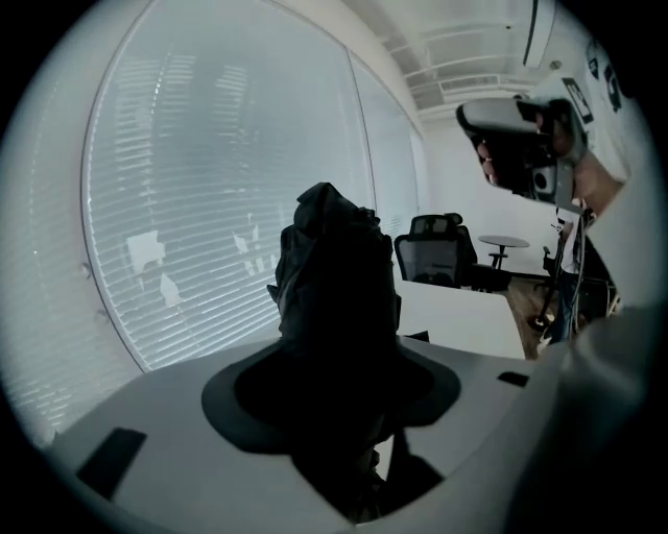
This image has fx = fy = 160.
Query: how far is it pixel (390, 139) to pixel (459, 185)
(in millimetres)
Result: about 2322 mm
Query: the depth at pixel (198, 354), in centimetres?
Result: about 30.3 cm
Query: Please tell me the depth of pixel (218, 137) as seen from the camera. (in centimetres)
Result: about 28.2 cm
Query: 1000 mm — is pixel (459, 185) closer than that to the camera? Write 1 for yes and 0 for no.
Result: 0
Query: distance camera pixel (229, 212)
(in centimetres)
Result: about 34.6 cm
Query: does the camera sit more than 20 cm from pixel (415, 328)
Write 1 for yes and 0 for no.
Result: 1
